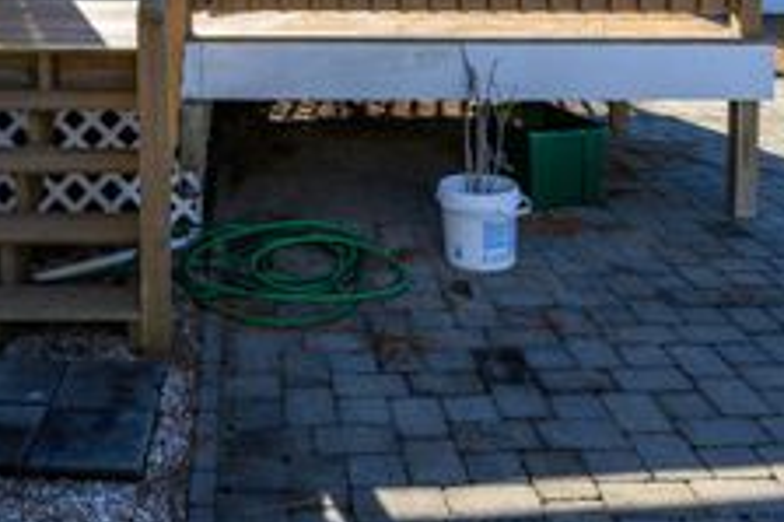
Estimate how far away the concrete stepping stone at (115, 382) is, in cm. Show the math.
Opposite edges: (60, 384), (163, 386)
Physical size ~ 29.2 cm
Size in the image = sqrt((163 - 60)**2 + (386 - 384)**2) = 103 px
Focal length ~ 1460 px
Depth = focal length * physical size / size in the image = 1460 * 29.2 / 103 = 413.9 cm
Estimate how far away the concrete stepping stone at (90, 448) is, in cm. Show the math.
Opposite edges: (34, 440), (150, 445)
Physical size ~ 30.0 cm
Size in the image = sqrt((150 - 34)**2 + (445 - 440)**2) = 116 px
Depth = focal length * physical size / size in the image = 1460 * 30.0 / 116 = 377.6 cm
